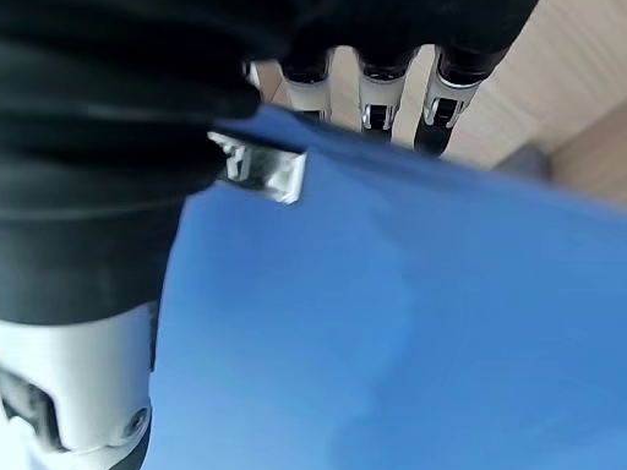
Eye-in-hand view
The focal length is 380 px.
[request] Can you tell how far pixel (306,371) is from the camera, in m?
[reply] about 0.132m
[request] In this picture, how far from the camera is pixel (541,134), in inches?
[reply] about 22.6in
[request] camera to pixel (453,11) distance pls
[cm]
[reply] about 8.6cm
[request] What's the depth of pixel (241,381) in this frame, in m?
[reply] about 0.135m
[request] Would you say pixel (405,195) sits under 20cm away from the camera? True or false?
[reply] true
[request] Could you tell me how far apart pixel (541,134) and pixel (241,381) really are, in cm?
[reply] about 59.9cm
